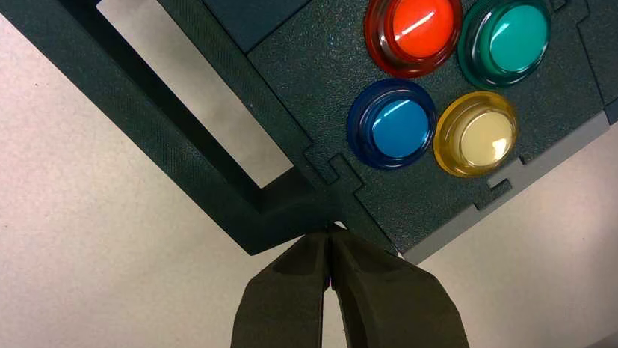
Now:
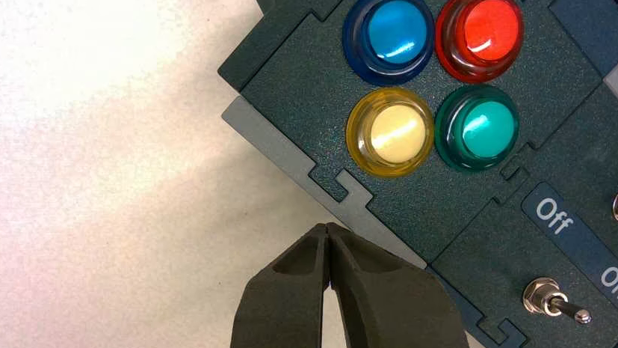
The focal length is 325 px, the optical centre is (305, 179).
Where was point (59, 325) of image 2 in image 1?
out of view
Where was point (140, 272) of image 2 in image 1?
out of view
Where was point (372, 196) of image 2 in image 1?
moved
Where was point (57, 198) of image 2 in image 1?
out of view
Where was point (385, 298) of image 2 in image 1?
on the gripper
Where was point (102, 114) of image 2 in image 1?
out of view
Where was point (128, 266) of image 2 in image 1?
out of view
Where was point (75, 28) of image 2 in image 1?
out of view
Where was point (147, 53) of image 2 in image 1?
out of view
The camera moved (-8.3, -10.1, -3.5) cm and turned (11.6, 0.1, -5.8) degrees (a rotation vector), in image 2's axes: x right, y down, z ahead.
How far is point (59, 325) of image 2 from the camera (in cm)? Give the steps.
Match in image 1: out of view, so can't triangulate
Depth by eye ≈ 21.1 cm
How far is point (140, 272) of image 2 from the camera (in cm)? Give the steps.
Match in image 1: out of view, so can't triangulate
Depth by eye ≈ 21.2 cm
